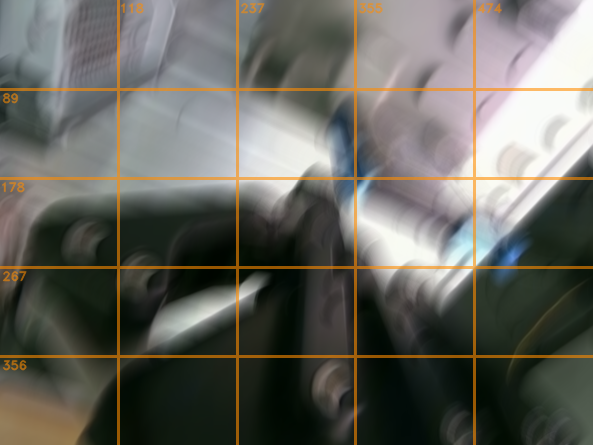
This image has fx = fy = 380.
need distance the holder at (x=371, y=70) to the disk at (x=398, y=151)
about 7.4 cm
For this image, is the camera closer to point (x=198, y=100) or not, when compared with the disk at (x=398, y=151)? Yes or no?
no
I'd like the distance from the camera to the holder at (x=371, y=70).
about 18.6 cm
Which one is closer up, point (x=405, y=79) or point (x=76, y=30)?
point (x=76, y=30)
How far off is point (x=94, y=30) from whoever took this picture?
about 21.0 cm
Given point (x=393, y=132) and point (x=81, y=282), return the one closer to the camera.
point (x=81, y=282)
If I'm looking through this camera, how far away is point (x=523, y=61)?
about 30.6 cm
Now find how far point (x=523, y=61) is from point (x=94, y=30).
about 31.5 cm
